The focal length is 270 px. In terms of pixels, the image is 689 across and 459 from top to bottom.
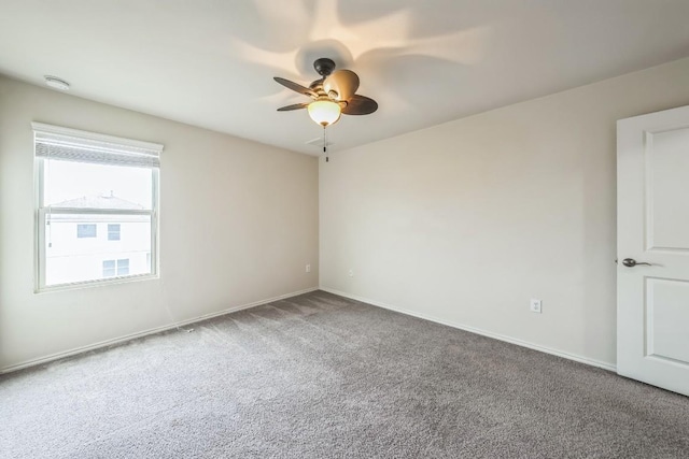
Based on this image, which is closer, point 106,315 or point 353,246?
point 106,315

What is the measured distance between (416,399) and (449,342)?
3.44ft

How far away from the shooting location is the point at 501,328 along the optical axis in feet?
9.15

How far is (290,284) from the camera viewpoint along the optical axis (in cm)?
434

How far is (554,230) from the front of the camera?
8.09 ft

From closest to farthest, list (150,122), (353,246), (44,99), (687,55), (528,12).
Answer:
(528,12), (687,55), (44,99), (150,122), (353,246)

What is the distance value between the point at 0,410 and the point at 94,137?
223cm

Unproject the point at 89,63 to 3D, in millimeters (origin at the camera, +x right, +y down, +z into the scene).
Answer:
(-1905, -1240, 1999)

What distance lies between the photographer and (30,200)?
90.2 inches

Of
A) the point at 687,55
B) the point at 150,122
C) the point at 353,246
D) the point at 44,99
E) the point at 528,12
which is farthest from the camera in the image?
the point at 353,246

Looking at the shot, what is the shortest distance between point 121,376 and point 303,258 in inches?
106

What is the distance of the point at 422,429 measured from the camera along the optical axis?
159 cm

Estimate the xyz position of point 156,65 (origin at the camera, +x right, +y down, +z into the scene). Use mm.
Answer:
(-1409, -1235, 2004)

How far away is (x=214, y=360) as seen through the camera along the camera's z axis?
239 cm

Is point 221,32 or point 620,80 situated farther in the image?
point 620,80

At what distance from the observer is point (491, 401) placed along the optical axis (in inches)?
72.2

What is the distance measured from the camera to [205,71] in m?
2.08

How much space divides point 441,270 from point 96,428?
10.5 feet

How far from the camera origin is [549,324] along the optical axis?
250 centimetres

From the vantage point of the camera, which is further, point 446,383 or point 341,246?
point 341,246

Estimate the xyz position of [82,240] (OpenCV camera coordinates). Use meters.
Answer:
(-2.53, 0.10, 2.58)

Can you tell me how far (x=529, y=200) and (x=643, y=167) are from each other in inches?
30.2

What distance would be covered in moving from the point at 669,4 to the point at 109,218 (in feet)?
14.8
